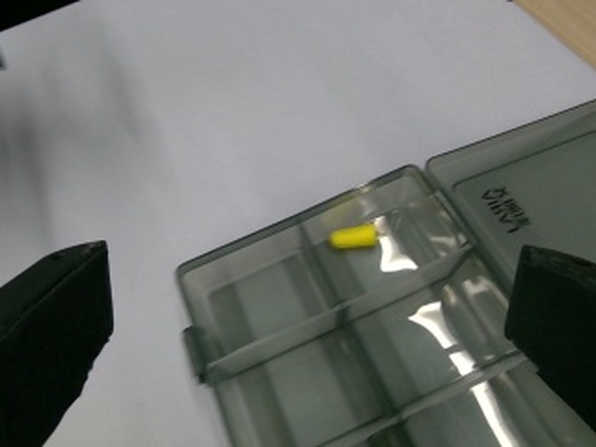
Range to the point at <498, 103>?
26.2 cm
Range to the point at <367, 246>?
22.9 cm
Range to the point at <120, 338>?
22.1 cm
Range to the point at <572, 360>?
7.6 cm
